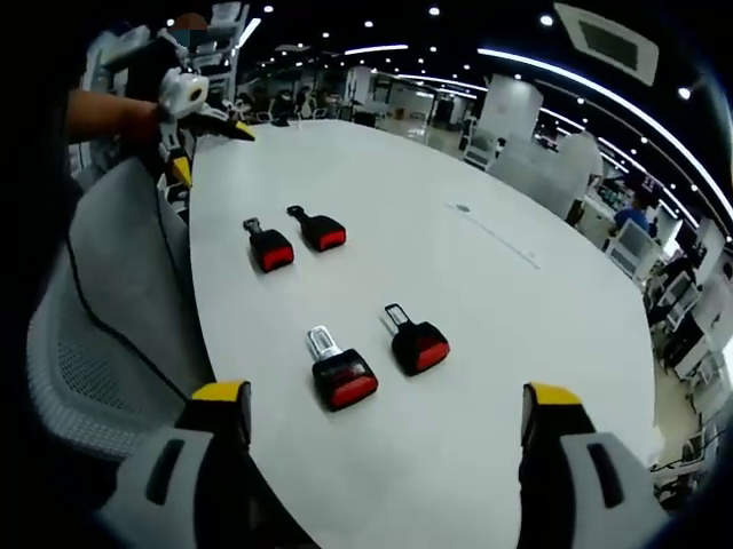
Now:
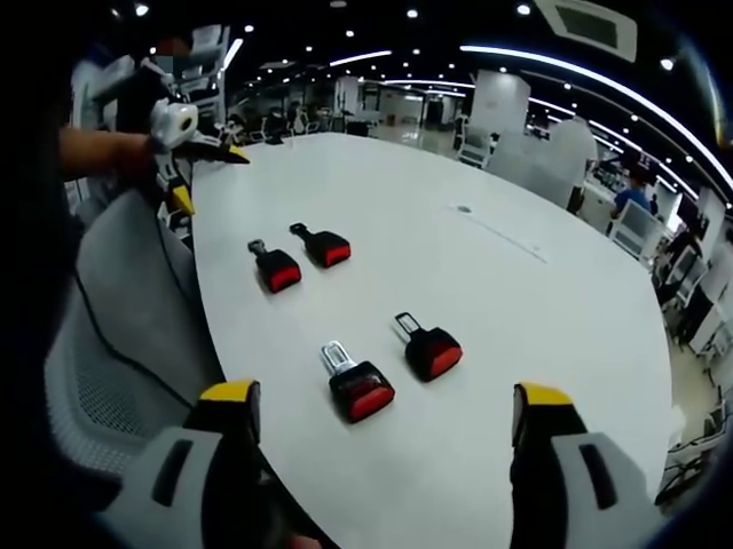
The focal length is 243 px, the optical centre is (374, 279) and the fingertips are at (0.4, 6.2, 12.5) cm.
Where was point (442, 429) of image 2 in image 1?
[425, 425]
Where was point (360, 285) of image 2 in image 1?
[352, 272]
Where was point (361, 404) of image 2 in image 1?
[343, 392]
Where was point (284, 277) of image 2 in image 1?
[277, 257]
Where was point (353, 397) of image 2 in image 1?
[335, 384]
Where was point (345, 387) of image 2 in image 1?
[328, 374]
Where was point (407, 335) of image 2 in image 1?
[395, 327]
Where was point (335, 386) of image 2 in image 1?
[317, 371]
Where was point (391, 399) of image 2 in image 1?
[374, 390]
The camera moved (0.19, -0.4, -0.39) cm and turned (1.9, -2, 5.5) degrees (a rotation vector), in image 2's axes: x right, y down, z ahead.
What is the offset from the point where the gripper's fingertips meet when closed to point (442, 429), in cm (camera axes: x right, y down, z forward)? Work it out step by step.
Match in image 1: (425, 425)
Lens distortion: too large to triangulate
Depth ≈ 19.5 cm
Right of the camera ≈ 6.6 cm
Down from the camera ≈ 14.5 cm
From the fingertips = (right, down, depth) − fingertips = (6.6, 14.5, 19.5) − (0.4, 6.2, 12.5) = (6.2, 8.3, 7.0) cm
If I closed now, would that point be between the fingertips? no
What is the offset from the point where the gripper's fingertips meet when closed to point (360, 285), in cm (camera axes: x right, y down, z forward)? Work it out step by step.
Match in image 1: (352, 272)
Lens distortion: small
With the camera's turn undone = (352, 272) rotated by (-1.9, 2, -5.5) degrees = (360, 282)
Disparity in y = 282 − 285 = -3 px, too small to triangulate
Depth ≈ 34.2 cm
Right of the camera = (x − centre x) × depth / focal length = (360 − 374) × 34.2 / 243 = -2.0 cm
Down from the camera = (y − centre y) × depth / focal length = (285 − 279) × 34.2 / 243 = 0.8 cm
From the fingertips = (right, down, depth) − fingertips = (-2.0, 0.8, 34.2) − (0.4, 6.2, 12.5) = (-2.4, -5.4, 21.7) cm
If I closed now, would that point be between the fingertips? no
